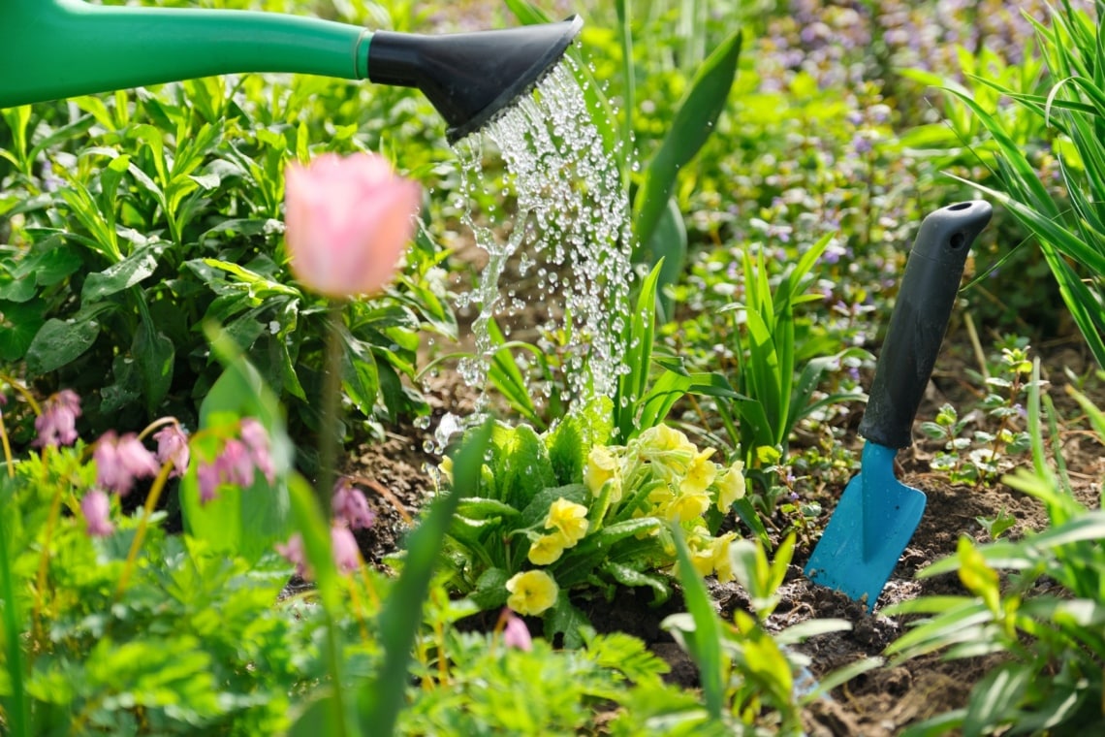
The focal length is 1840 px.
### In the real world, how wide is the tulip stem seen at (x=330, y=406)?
0.007 m

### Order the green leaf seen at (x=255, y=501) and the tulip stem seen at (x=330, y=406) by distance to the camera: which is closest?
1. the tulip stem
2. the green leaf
1. the tulip stem

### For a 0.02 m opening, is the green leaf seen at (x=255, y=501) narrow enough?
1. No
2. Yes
1. No

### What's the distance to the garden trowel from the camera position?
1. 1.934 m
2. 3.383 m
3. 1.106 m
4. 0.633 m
3. 1.106 m

